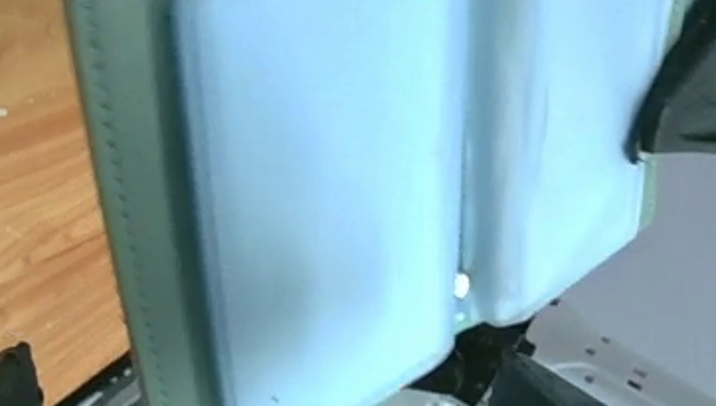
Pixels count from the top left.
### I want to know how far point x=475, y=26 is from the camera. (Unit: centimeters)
16.2cm or so.

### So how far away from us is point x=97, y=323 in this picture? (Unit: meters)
I'd estimate 0.391m.

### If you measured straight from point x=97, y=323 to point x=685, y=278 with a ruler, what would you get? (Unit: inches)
Estimated: 22.1in.

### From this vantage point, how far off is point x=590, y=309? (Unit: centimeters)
Roughly 82.6cm from the viewpoint.

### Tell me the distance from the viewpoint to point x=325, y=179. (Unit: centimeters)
The camera is 14.6cm from point x=325, y=179.

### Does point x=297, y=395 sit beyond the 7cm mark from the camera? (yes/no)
yes

